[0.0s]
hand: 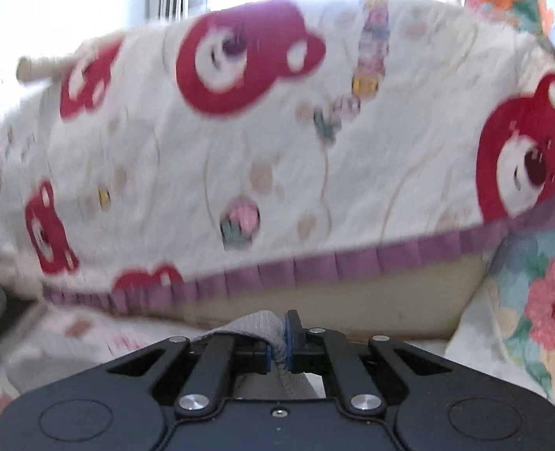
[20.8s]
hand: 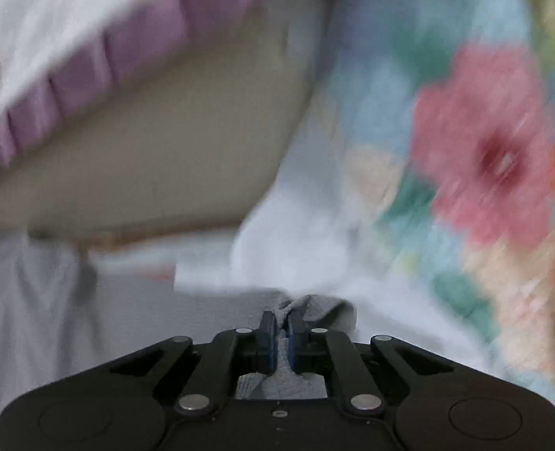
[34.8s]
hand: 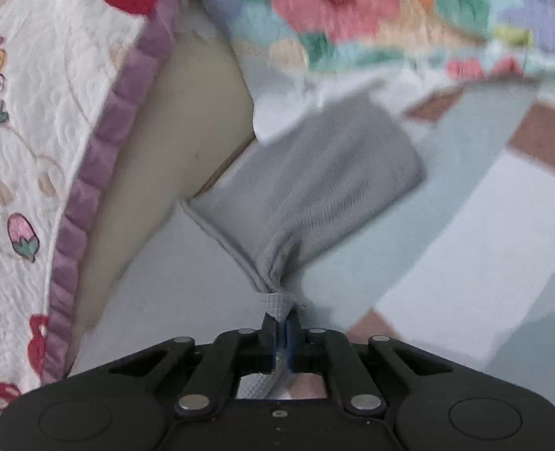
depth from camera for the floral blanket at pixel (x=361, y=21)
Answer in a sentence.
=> Looking through the camera, the floral blanket at pixel (x=361, y=21) is about 28.3 cm away.
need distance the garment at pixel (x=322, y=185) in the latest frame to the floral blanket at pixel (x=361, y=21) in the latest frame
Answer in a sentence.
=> The vector from the garment at pixel (x=322, y=185) in the latest frame to the floral blanket at pixel (x=361, y=21) in the latest frame has a length of 24.7 cm.
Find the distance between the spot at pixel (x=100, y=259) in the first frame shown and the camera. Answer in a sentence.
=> The spot at pixel (x=100, y=259) in the first frame shown sits 53.6 cm from the camera.
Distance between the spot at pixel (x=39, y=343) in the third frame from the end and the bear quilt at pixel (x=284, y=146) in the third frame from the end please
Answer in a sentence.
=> The vector from the spot at pixel (x=39, y=343) in the third frame from the end to the bear quilt at pixel (x=284, y=146) in the third frame from the end has a length of 61.6 cm.
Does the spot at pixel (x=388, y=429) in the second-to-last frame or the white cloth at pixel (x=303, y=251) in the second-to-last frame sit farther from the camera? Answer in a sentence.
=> As for the spot at pixel (x=388, y=429) in the second-to-last frame and the white cloth at pixel (x=303, y=251) in the second-to-last frame, the farther away is the white cloth at pixel (x=303, y=251) in the second-to-last frame.
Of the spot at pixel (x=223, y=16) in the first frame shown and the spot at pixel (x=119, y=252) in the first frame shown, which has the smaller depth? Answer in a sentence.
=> Comparing the spot at pixel (x=223, y=16) in the first frame shown with the spot at pixel (x=119, y=252) in the first frame shown, the nearer to the camera is the spot at pixel (x=223, y=16) in the first frame shown.
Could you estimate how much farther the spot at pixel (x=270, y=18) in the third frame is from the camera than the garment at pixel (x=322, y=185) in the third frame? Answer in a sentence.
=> How much farther the spot at pixel (x=270, y=18) in the third frame is than the garment at pixel (x=322, y=185) in the third frame from the camera: 7.9 cm.
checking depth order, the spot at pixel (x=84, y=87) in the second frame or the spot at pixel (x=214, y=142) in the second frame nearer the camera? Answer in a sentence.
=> Comparing the spot at pixel (x=84, y=87) in the second frame and the spot at pixel (x=214, y=142) in the second frame, the smaller distance from the camera belongs to the spot at pixel (x=84, y=87) in the second frame.
